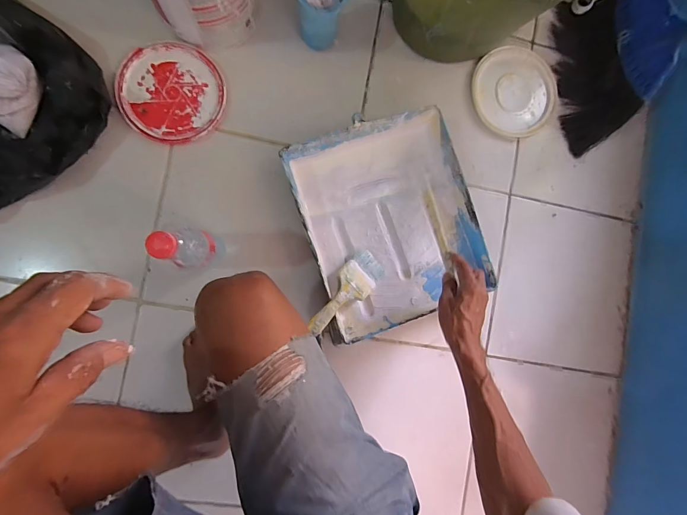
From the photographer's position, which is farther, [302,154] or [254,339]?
[302,154]

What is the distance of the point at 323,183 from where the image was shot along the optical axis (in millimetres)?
630

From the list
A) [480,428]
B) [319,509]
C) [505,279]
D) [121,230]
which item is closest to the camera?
[319,509]

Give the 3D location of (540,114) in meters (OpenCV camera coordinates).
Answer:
(0.402, -0.291, 0.719)

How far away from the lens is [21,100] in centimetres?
55.3

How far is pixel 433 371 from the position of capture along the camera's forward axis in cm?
70.1

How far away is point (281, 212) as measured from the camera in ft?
2.079

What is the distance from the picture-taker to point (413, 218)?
638 mm

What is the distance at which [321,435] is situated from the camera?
1.218 feet

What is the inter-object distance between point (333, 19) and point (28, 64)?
48.9cm

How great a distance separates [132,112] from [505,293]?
29.56 inches

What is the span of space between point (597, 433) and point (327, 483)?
24.67 inches

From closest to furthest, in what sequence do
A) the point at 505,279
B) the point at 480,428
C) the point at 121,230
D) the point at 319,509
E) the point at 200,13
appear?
1. the point at 319,509
2. the point at 480,428
3. the point at 200,13
4. the point at 121,230
5. the point at 505,279

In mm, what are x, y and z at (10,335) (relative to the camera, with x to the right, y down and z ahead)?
(-142, 33, 150)

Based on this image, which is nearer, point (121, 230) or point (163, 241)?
point (163, 241)

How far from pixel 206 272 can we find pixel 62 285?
0.433 m

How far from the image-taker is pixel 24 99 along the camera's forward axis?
558 mm

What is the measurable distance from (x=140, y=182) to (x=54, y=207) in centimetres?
14.2

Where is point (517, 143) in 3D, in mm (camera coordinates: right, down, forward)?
(347, -226, 703)

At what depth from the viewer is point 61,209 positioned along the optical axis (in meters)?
0.590

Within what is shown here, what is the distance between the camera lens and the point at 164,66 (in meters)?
0.612

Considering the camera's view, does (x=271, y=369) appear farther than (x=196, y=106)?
No

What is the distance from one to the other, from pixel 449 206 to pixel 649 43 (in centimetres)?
45.0
